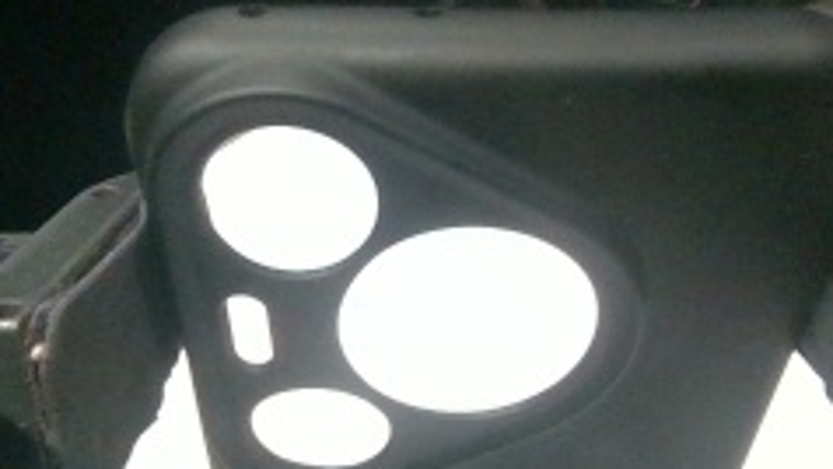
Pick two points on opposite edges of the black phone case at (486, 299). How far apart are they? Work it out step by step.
Real size ≈ 7.2 cm
Endpoints: (168, 298), (812, 302)
Size in the image = √((812 - 168)² + (302 - 298)²) = 644 px
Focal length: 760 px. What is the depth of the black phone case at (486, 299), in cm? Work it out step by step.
Distance = focal length · real size / size in the image = 760 · 7.2 / 644 = 8.5 cm
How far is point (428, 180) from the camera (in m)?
0.074
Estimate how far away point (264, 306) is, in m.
0.082
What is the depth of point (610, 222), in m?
0.078
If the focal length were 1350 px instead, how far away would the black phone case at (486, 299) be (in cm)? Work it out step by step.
Distance = focal length · real size / size in the image = 1350 · 7.2 / 644 = 15.1 cm
